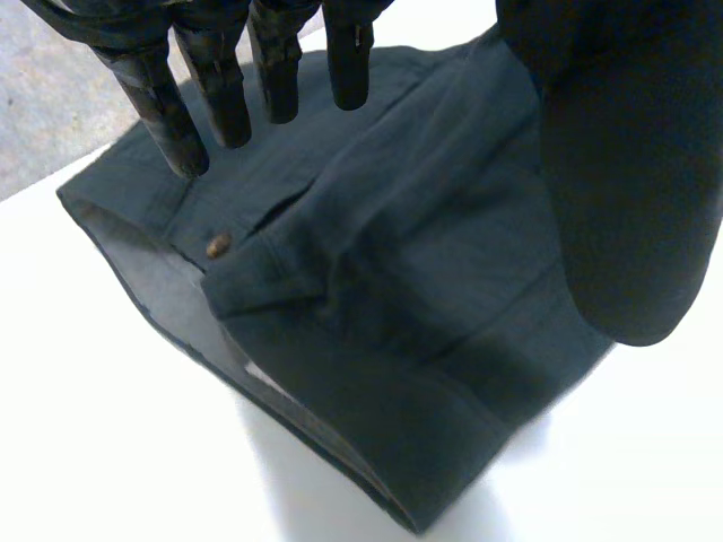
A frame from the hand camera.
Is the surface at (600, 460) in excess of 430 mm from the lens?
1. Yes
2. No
2.
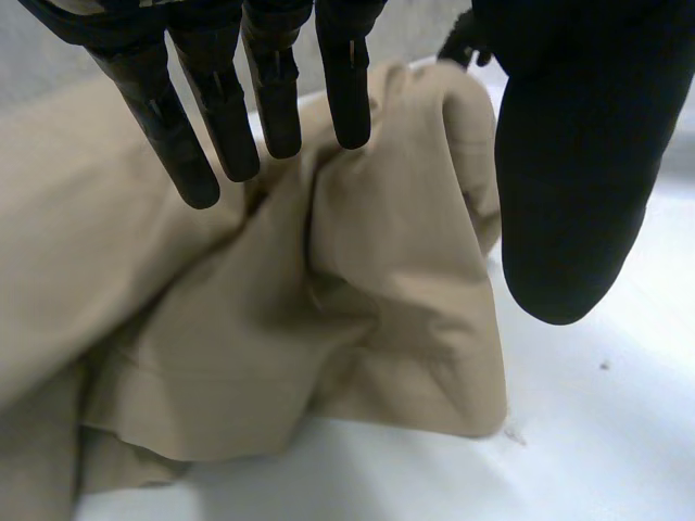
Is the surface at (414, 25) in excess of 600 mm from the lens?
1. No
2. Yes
2.
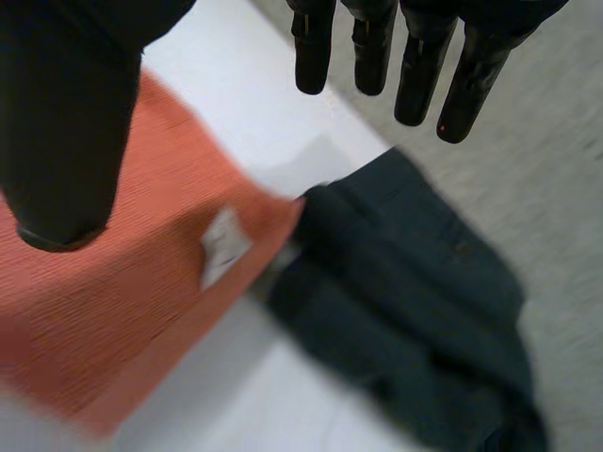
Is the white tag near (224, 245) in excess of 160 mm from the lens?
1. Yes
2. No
1.
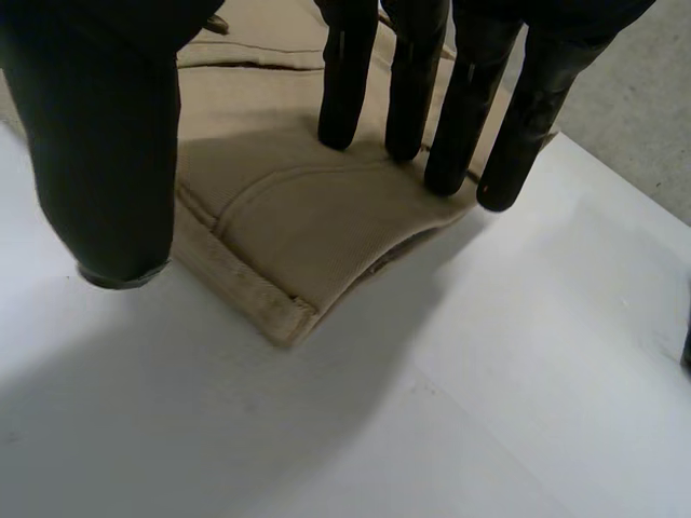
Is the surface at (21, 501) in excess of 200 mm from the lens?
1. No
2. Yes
1.
